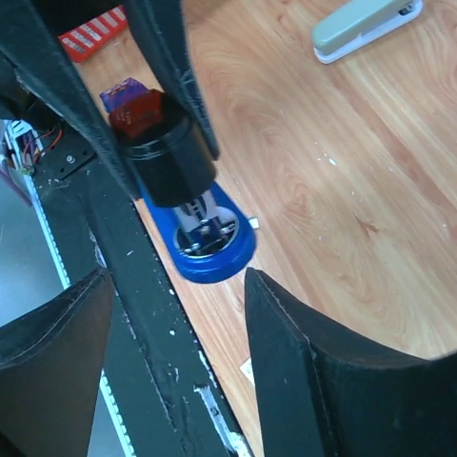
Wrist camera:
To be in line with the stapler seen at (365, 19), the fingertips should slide 182 mm to the right.
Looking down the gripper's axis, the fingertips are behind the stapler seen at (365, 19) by 314 mm.
